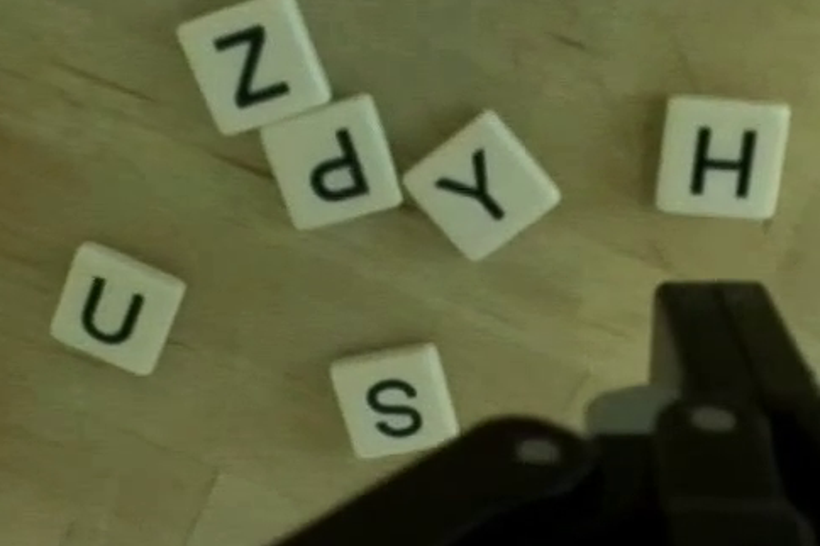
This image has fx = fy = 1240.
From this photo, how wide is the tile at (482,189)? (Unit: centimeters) 1.9 cm
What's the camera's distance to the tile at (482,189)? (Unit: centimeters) 19.7 cm
